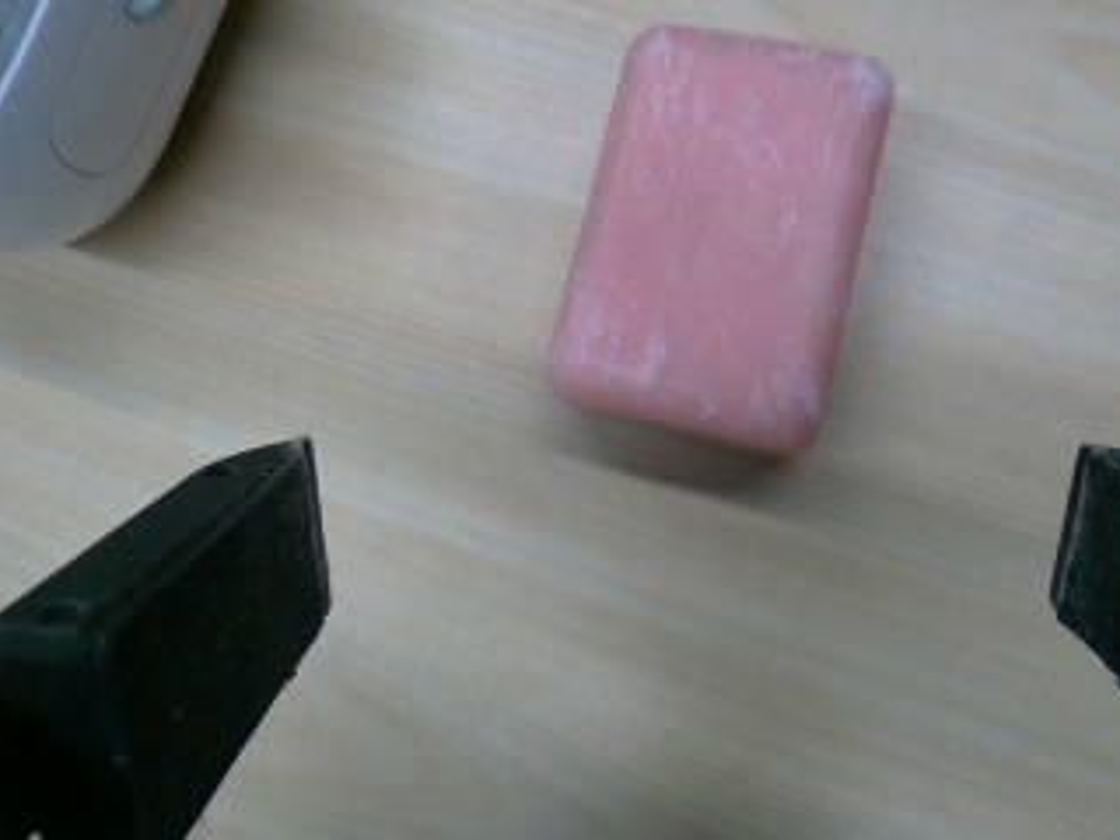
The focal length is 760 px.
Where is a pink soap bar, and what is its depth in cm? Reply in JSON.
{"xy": [729, 208], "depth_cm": 13.8}
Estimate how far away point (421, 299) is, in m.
0.177
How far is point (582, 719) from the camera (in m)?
0.162
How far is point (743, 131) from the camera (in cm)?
13.9
